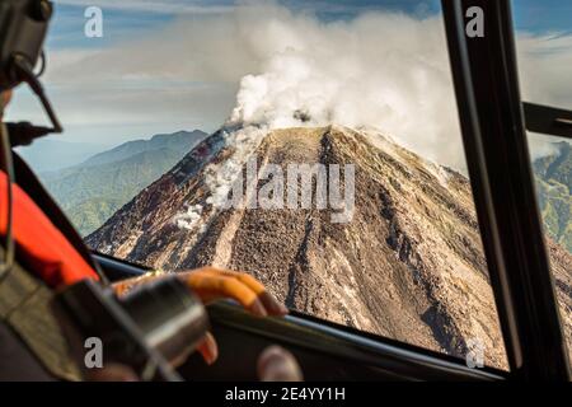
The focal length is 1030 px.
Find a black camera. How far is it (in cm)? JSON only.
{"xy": [134, 324], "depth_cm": 101.5}
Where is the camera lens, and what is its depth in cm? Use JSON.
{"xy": [168, 316], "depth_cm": 106.3}
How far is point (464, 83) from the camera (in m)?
1.543
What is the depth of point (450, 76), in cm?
156.0
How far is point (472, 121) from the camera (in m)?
1.568
